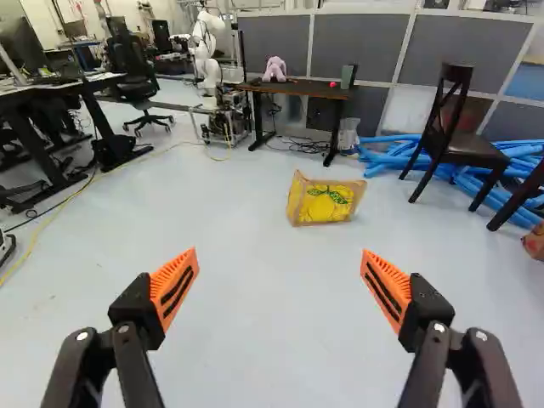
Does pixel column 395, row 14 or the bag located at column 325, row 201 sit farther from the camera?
Pixel column 395, row 14 lies farther out.
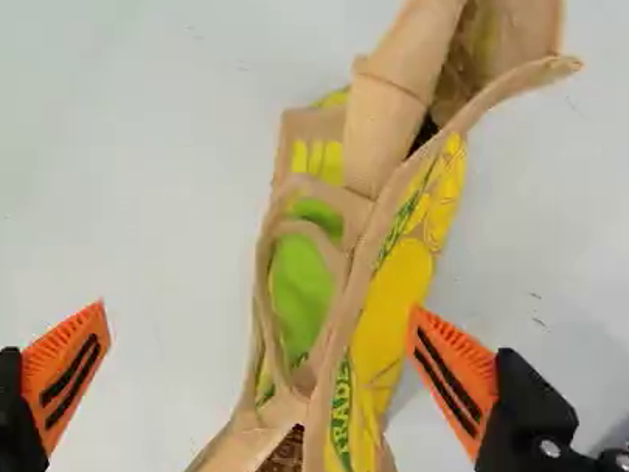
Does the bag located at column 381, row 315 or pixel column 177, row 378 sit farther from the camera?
Pixel column 177, row 378 lies farther out.
